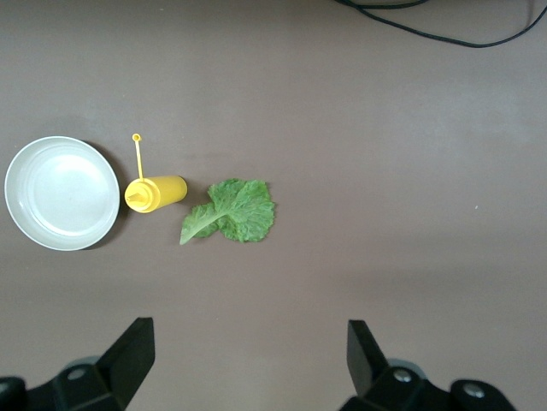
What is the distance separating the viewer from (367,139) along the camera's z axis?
0.571 metres

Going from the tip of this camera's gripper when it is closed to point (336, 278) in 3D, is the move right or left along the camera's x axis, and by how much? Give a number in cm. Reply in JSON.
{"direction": "right", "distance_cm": 12.1}

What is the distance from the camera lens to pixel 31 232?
0.577 meters

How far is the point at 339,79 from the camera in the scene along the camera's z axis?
56.0cm

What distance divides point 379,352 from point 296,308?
1.663ft

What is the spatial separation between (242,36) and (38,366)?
2.359 feet

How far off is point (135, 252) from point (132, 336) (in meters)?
0.512

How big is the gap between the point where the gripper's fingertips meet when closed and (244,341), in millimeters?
494

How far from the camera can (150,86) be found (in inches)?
22.26

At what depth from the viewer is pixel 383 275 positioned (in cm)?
59.9

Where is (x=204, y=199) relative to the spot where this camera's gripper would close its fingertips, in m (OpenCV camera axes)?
(-0.115, -0.074, 0.424)

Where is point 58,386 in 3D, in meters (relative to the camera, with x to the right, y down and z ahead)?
(-0.066, 0.055, 0.100)

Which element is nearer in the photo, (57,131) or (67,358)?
(57,131)

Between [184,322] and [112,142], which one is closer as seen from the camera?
[112,142]

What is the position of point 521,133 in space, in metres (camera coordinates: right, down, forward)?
(0.426, -0.127, 0.566)

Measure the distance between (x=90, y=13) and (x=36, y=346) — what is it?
613 millimetres

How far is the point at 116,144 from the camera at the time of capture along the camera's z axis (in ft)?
1.897

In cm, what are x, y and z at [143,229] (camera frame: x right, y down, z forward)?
(-23.9, 4.0, 59.6)

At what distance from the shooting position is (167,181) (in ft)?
1.660

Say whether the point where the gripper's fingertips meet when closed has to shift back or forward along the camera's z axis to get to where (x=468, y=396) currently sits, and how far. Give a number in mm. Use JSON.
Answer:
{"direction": "back", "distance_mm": 71}

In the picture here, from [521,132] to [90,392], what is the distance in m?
0.696

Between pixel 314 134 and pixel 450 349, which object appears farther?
pixel 450 349

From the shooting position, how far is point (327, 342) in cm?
61.5

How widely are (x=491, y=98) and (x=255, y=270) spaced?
1.666 feet

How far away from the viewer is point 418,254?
593 mm
